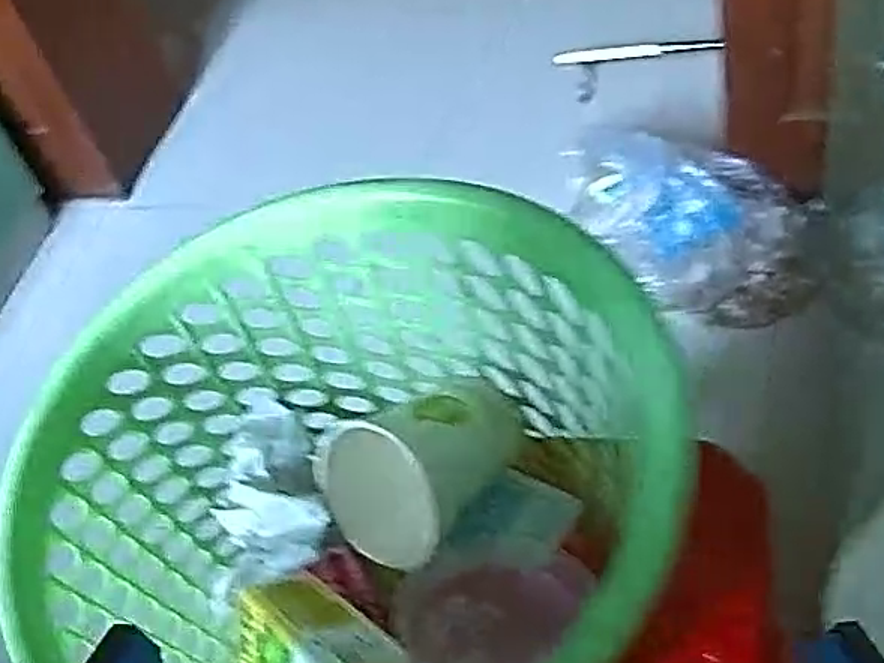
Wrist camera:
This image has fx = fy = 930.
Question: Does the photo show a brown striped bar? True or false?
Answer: false

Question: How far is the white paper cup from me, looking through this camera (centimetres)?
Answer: 40.5 cm

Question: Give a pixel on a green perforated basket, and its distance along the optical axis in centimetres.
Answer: (117, 419), 39.3 cm

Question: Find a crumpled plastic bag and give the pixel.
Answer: (689, 233)

